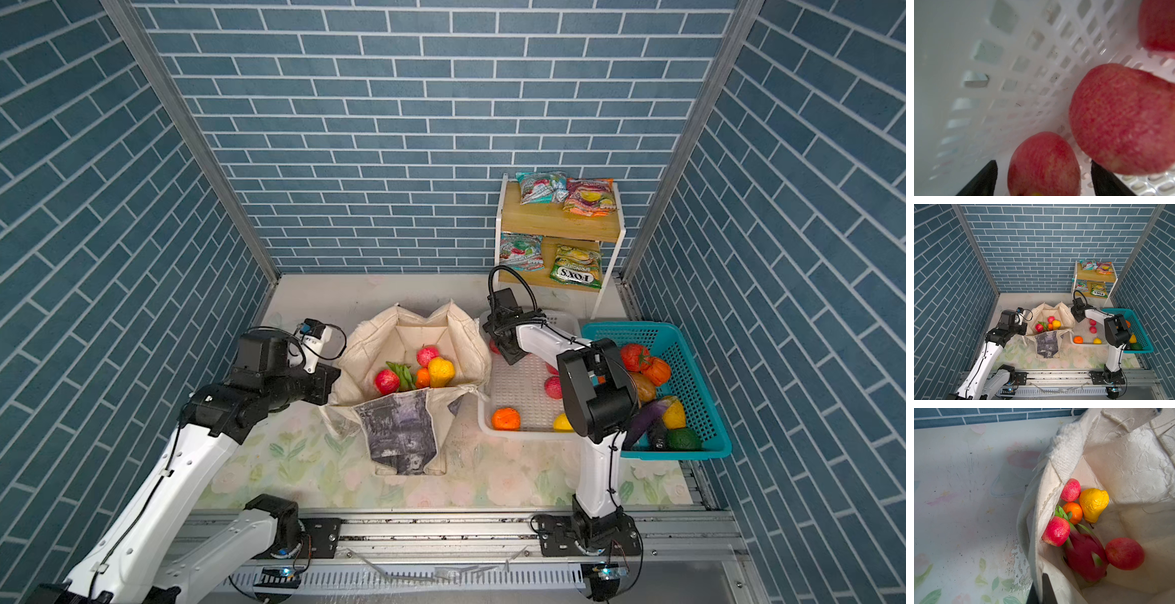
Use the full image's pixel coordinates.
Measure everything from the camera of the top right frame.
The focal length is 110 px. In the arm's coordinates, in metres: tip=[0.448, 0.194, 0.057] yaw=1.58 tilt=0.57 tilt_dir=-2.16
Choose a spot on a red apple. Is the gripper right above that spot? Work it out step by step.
Red apple: pixel (1044, 167)
Where the gripper would land: (1041, 164)
Gap right in the picture: about 0.010 m
Gap up in the picture: about 0.012 m, after correcting for the viewing angle (in raw pixels, the point is below the landing spot)
Picture right, in the arm's axes = (cos(yaw), sin(yaw)) = (cos(1.58), sin(1.58)) = (-0.009, 1.000)
Picture up, in the arm's axes = (-sin(yaw), cos(yaw)) = (-1.000, -0.009)
Move = gap right * picture right + gap up * picture up = 0.010 * (-0.009, 1.000) + 0.012 * (-1.000, -0.009) = (-0.012, 0.010) m
New position = tip + move = (0.448, 0.194) + (-0.012, 0.010) = (0.436, 0.204) m
Distance to move = sqrt((-0.012)^2 + 0.010^2) = 0.016 m
Lined up (within 0.02 m)? 0.016 < 0.02, so yes
